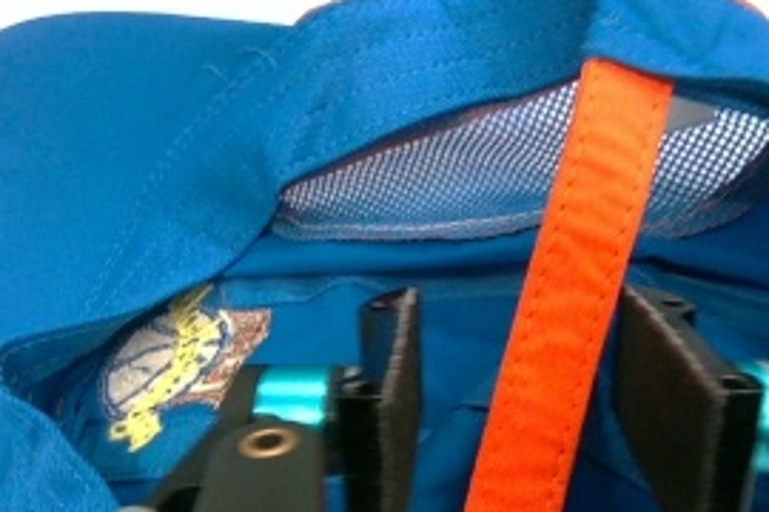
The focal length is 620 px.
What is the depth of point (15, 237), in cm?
16.3
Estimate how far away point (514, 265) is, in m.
0.144
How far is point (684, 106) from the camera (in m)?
0.092
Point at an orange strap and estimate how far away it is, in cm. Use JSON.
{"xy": [613, 143], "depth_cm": 8.2}
